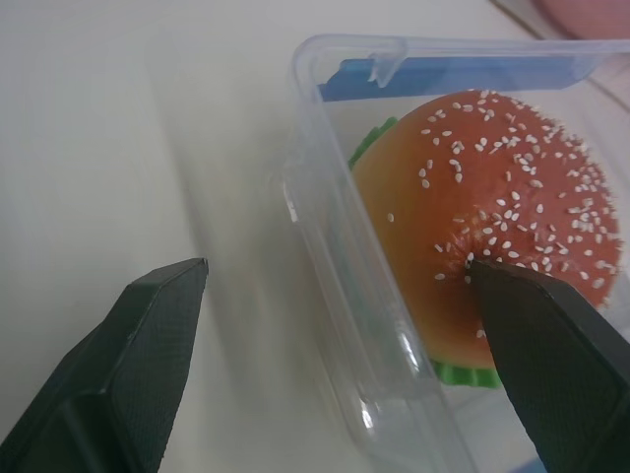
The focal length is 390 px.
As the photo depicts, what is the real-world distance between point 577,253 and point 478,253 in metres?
0.030

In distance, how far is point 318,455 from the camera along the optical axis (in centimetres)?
11.8

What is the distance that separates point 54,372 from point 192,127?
10.5 cm

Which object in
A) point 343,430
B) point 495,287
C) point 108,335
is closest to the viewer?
point 108,335

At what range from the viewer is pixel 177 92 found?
148 millimetres

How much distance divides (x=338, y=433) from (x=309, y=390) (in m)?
0.016

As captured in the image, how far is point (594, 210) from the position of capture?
0.356ft

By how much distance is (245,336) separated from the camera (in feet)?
0.404

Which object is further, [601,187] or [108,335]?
[601,187]

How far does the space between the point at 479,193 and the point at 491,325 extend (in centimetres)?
3.3

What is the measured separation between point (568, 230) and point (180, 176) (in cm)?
12.1

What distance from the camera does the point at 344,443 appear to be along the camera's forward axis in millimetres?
122

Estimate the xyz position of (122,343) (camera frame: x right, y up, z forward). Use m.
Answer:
(-0.030, -0.017, 0.060)

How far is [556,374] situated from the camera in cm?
6.9

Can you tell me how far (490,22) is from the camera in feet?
0.764

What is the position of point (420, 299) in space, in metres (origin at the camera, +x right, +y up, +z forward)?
(0.028, -0.016, 0.102)

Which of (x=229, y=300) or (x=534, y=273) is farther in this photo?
(x=229, y=300)

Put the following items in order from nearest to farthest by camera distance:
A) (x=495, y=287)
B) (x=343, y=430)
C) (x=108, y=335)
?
1. (x=108, y=335)
2. (x=495, y=287)
3. (x=343, y=430)

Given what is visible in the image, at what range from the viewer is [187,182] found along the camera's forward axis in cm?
13.6

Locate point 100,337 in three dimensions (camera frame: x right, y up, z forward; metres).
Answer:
(-0.035, -0.016, 0.063)

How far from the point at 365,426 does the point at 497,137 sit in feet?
0.319

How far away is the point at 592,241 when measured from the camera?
0.105 metres
